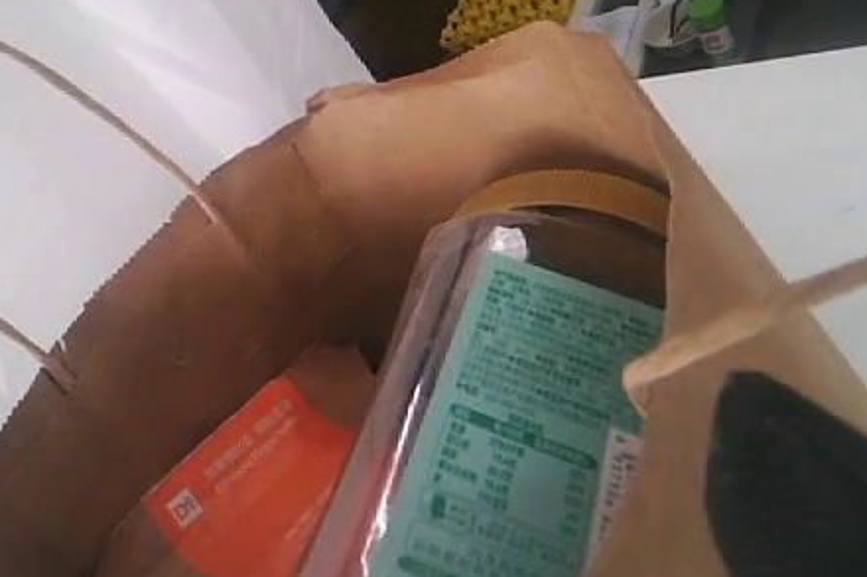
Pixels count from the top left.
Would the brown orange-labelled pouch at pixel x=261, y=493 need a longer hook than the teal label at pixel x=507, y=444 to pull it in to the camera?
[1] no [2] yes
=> [2] yes
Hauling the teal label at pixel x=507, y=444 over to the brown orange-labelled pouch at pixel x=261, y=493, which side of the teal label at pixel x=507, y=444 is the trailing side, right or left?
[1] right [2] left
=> [1] right
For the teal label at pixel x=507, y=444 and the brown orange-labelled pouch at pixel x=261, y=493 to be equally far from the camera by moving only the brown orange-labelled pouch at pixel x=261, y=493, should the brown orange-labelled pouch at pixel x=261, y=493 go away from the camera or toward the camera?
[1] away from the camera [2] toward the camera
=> [2] toward the camera
